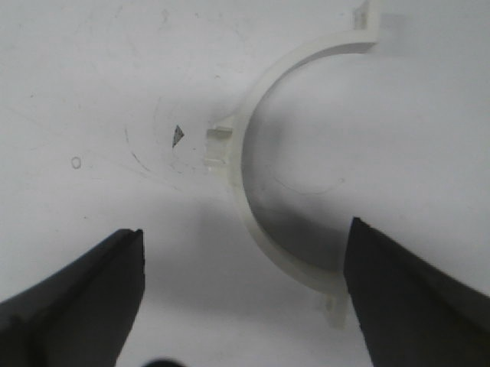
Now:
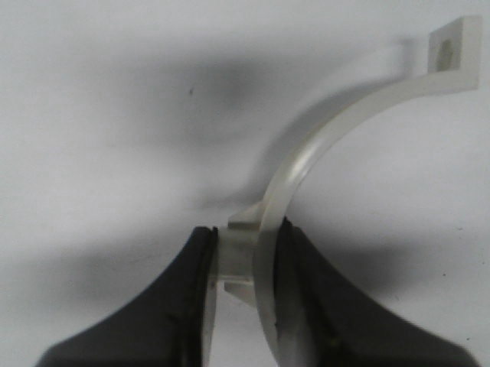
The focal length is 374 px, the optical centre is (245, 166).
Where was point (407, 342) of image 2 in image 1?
on the gripper
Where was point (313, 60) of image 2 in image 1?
out of view
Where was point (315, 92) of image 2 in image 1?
out of view
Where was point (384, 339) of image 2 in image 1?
on the gripper
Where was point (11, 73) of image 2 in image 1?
out of view
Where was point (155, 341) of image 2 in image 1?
on the gripper
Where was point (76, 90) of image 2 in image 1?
out of view
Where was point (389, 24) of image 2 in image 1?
out of view
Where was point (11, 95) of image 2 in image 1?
out of view
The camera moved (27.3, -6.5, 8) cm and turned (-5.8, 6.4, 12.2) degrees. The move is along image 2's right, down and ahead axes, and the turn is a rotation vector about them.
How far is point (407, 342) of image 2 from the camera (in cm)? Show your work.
Match in image 1: it moves with the camera, so can't triangulate
Estimated depth ≈ 6.3 cm
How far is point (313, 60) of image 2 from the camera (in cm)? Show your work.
Match in image 1: out of view, so can't triangulate
Estimated depth ≈ 14.5 cm
